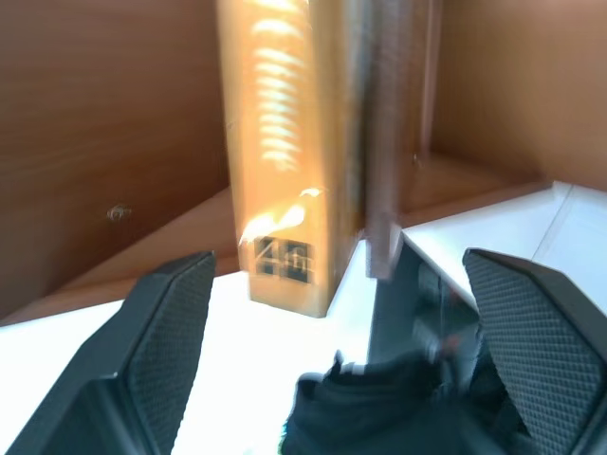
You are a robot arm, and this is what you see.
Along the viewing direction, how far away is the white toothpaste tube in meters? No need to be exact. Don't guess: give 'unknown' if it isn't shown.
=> unknown
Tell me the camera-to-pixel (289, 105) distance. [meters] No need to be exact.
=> Depth: 0.08 m.
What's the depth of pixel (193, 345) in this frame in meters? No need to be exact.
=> It's about 0.09 m away.
